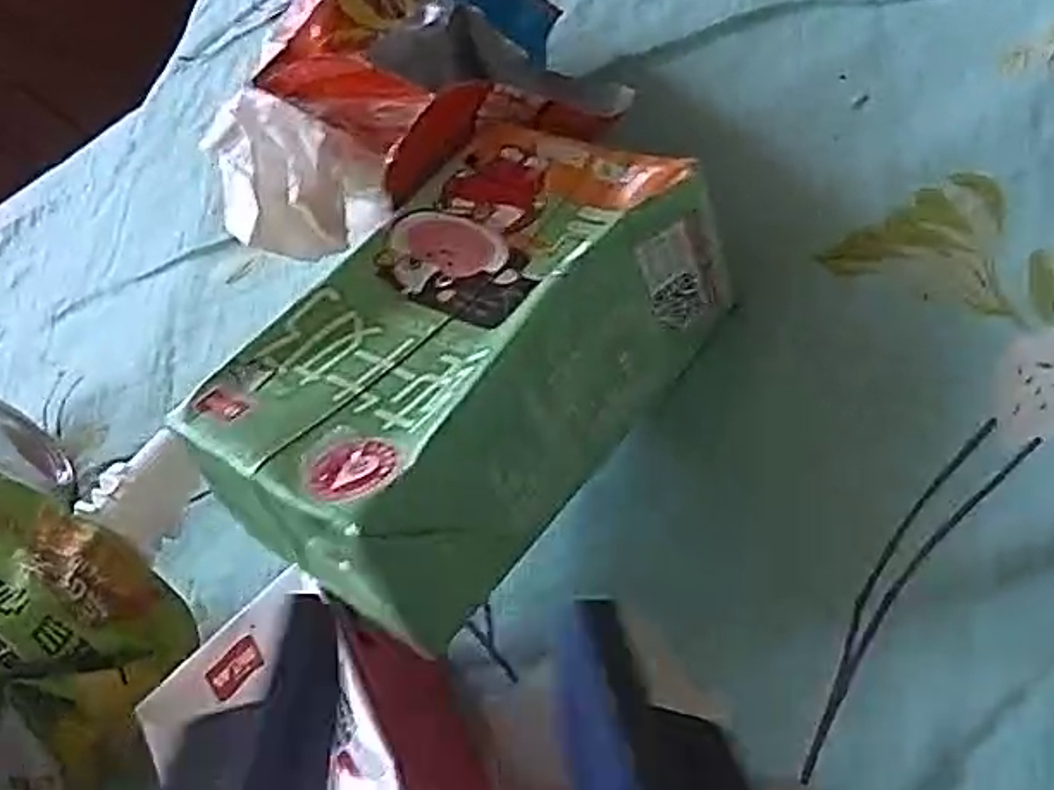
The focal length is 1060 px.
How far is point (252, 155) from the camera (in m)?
0.23
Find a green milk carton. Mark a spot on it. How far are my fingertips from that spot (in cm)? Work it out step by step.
Where the fingertips would meet: pixel (438, 646), depth ≈ 12.9 cm
Green milk carton: pixel (422, 410), depth ≈ 14.4 cm
Ahead = object depth - fingertip depth = 14.4 - 12.9 = 1.5 cm
Right of the fingertips ≈ -0.2 cm
Down from the fingertips ≈ -2.9 cm
Straight-line distance = √(ahead² + right² + down²) = √(1.5² + (-0.2)² + (-2.9)²) = 3.3 cm
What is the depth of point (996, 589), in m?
0.13
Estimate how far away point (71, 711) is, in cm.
19.3
